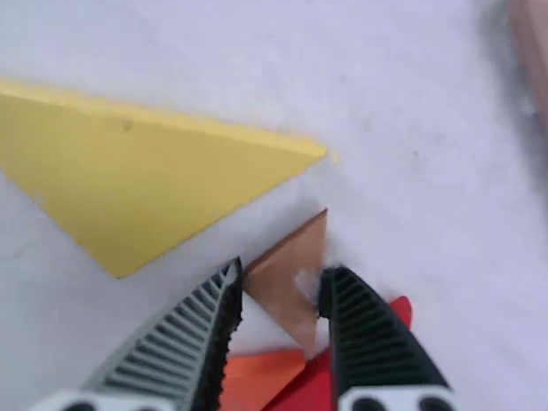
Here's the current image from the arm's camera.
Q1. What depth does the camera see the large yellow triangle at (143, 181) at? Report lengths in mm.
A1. 103mm

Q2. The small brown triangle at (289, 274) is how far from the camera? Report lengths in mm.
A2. 121mm

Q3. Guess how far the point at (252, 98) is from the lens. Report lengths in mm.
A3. 98mm

